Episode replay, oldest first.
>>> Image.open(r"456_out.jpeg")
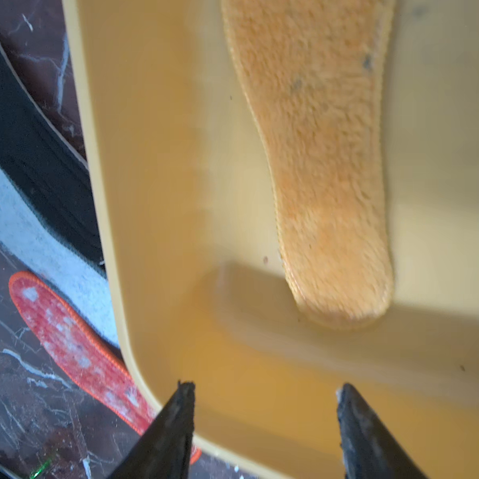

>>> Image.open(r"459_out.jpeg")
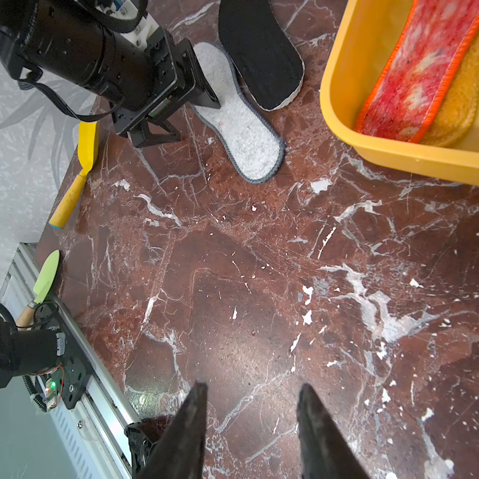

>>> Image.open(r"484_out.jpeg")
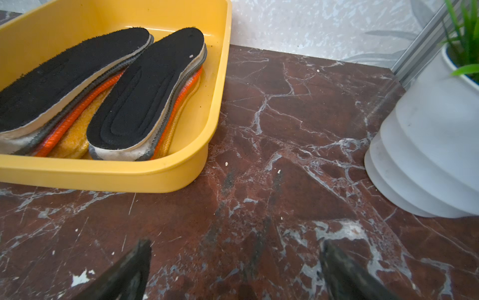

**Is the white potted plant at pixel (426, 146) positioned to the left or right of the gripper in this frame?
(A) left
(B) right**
(B)

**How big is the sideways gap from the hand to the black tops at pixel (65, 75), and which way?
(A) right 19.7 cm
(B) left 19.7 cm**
(B)

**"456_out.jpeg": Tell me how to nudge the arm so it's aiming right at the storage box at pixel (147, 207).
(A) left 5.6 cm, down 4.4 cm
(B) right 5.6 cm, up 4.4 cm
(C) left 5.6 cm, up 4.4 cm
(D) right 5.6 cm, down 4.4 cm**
(C)

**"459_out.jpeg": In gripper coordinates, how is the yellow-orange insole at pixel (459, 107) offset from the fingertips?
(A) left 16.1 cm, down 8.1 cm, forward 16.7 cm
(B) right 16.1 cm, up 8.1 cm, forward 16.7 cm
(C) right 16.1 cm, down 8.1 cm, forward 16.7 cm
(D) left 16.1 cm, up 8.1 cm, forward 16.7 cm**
(B)

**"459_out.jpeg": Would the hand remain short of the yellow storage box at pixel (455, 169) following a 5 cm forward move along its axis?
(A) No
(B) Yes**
(B)

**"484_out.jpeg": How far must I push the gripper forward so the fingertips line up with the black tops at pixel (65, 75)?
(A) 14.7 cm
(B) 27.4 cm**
(A)

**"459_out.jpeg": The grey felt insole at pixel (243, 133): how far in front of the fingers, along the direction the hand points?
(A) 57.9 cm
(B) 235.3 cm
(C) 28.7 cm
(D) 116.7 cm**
(C)

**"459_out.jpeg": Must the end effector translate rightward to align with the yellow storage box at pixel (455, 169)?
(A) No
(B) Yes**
(B)

